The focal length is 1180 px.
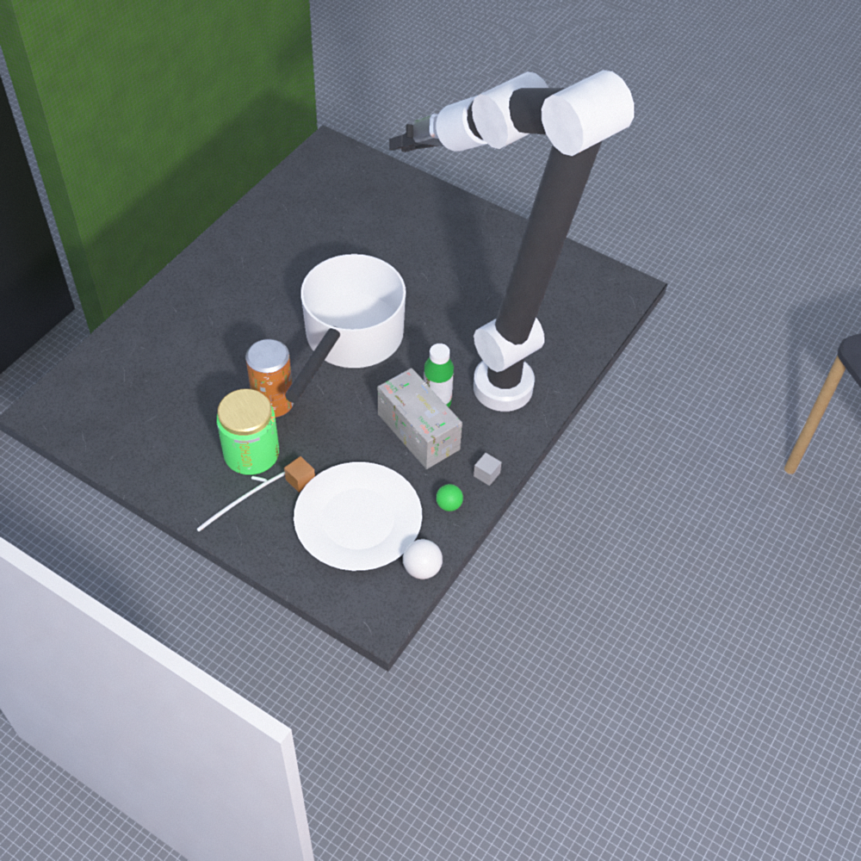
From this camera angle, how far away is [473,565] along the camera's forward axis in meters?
2.703

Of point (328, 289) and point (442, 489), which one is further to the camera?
point (328, 289)

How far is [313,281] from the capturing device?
6.459 feet

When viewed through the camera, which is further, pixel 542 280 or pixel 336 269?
pixel 336 269

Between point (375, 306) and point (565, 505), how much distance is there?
0.964m

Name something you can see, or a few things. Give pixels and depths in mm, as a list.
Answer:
- pot (349, 306): 2027 mm
- box (419, 418): 1803 mm

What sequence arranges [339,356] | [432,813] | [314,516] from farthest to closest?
[432,813]
[339,356]
[314,516]

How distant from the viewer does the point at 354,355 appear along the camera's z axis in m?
1.925

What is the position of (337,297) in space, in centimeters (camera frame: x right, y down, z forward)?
(-16.0, -23.0, 203.9)

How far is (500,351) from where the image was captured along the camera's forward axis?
1.789 meters

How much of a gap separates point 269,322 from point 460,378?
1.124ft

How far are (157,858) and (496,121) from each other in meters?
1.578

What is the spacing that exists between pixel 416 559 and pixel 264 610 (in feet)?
3.366

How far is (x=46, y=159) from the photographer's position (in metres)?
2.568

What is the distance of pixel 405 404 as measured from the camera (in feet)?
5.964

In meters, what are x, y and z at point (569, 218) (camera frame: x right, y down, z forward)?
(0.181, -0.277, 1.538)

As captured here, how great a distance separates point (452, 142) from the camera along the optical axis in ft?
5.404

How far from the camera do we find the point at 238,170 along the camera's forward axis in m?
3.160
